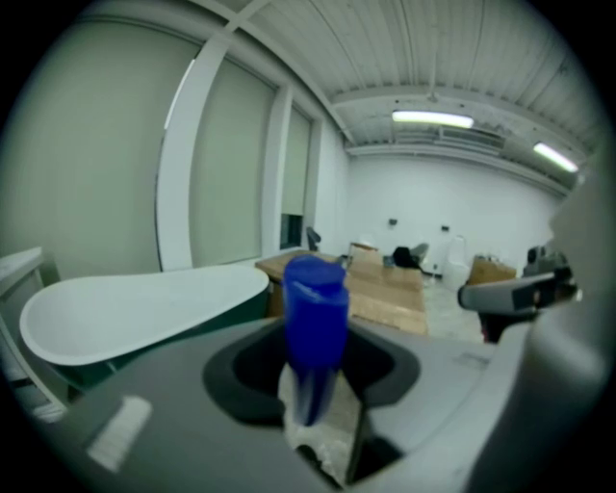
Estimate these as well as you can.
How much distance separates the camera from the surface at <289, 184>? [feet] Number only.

6

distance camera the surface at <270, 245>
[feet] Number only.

5

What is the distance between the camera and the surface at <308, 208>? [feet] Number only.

7

